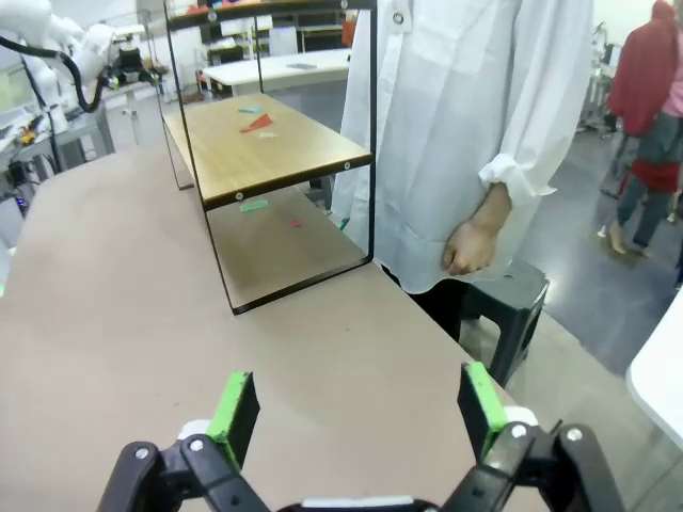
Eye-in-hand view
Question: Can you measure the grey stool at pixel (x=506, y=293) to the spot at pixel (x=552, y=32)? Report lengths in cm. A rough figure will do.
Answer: approximately 85 centimetres

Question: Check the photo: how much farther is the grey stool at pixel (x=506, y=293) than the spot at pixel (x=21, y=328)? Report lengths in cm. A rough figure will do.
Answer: approximately 68 centimetres

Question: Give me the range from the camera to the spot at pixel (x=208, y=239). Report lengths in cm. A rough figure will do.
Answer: approximately 60 centimetres

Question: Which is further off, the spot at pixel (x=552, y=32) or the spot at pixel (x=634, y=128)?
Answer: the spot at pixel (x=634, y=128)

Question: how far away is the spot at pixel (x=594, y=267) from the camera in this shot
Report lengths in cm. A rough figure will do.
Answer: approximately 178 centimetres

